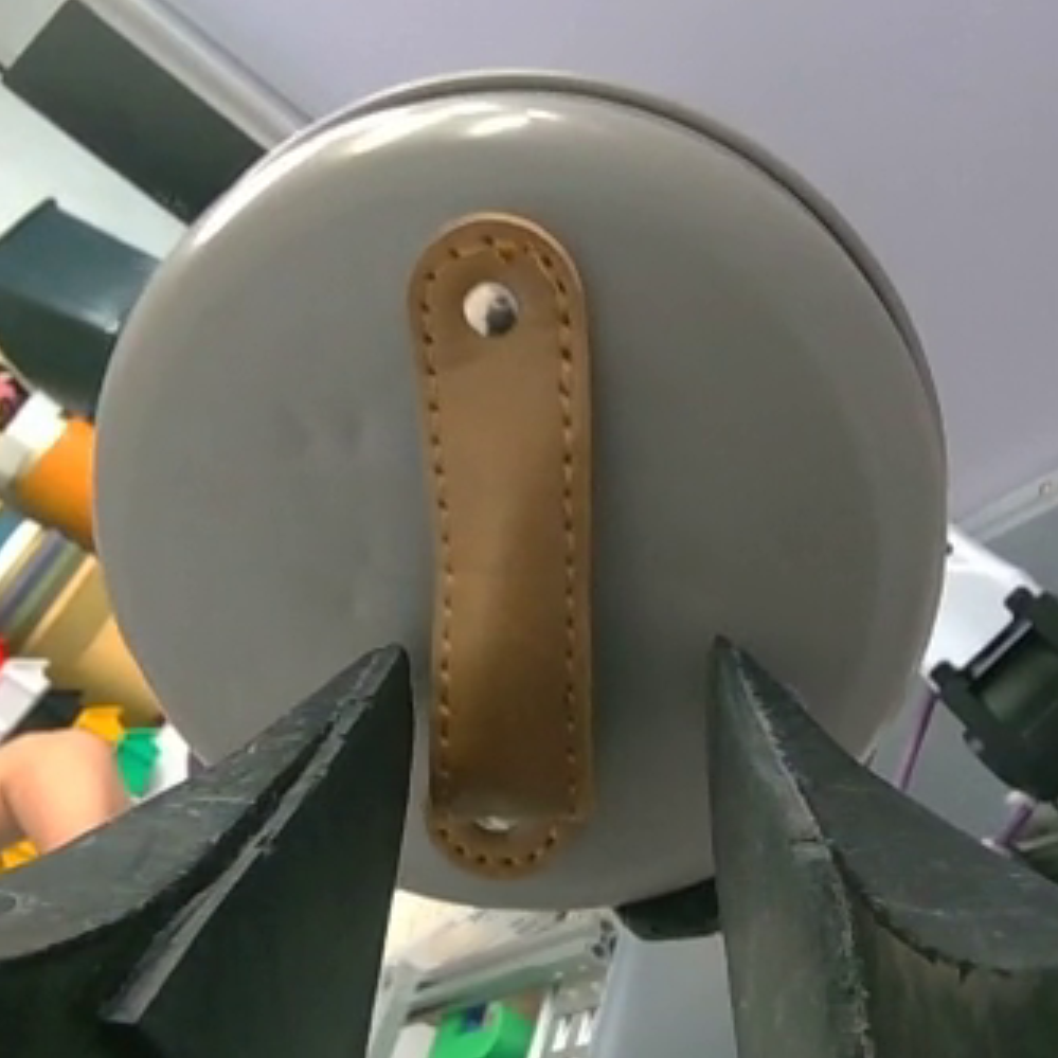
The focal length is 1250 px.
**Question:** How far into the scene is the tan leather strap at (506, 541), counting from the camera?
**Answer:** Around 13.9 centimetres.

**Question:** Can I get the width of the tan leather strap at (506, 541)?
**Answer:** Around 1.7 centimetres.

